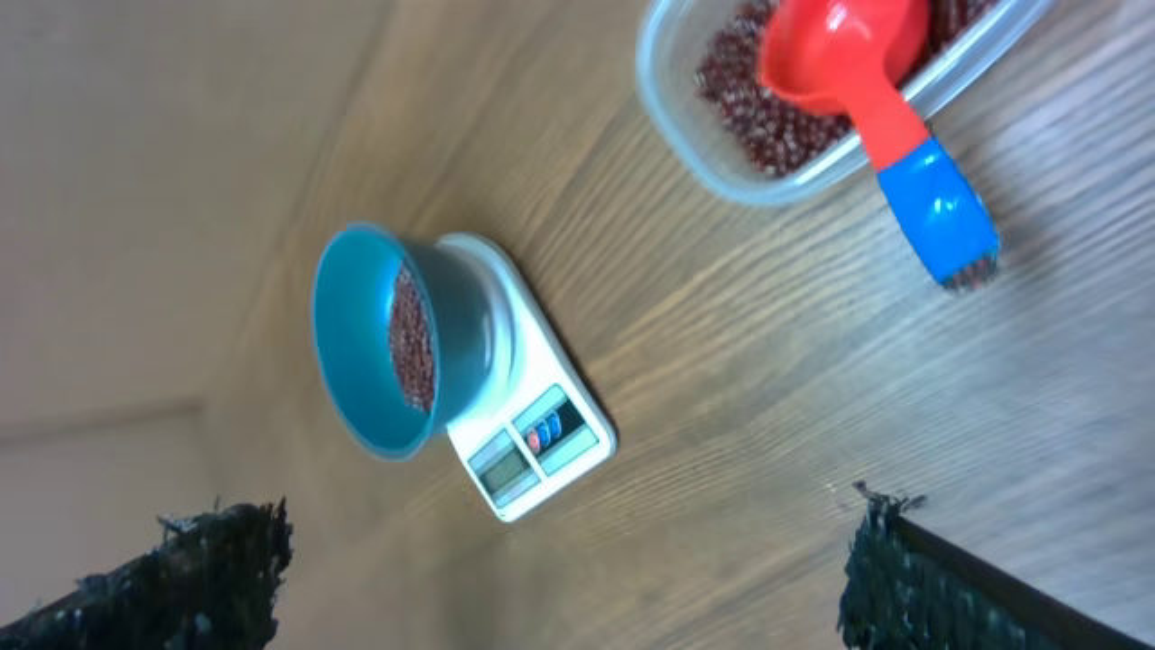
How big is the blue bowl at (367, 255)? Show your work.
Real size ≈ 15.2 cm
Opposite edges: (398, 239), (405, 459)
Size in pixels = √((405 - 398)² + (459 - 239)²) = 220 px
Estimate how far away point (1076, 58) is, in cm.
23.5
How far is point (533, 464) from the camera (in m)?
0.451
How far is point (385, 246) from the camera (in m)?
0.447
